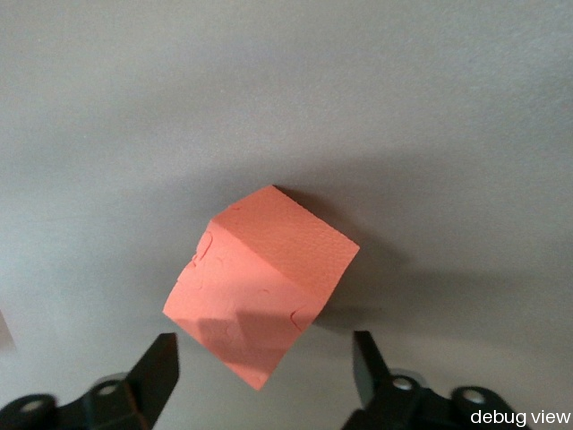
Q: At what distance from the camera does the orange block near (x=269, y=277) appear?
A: about 5.6 inches
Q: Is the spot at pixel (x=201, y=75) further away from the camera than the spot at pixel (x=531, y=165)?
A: yep
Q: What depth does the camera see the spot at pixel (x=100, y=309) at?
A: about 11.6 inches
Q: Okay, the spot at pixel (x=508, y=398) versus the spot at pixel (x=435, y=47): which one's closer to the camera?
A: the spot at pixel (x=435, y=47)
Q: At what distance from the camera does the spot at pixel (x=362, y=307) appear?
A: about 7.6 inches
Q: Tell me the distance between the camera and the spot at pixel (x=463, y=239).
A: about 6.4 inches
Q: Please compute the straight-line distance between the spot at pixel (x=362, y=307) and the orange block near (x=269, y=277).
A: about 3.0 inches
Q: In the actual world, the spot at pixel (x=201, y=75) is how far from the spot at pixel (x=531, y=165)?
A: about 6.7 inches
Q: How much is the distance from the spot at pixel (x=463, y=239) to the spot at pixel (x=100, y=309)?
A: about 11.2 inches
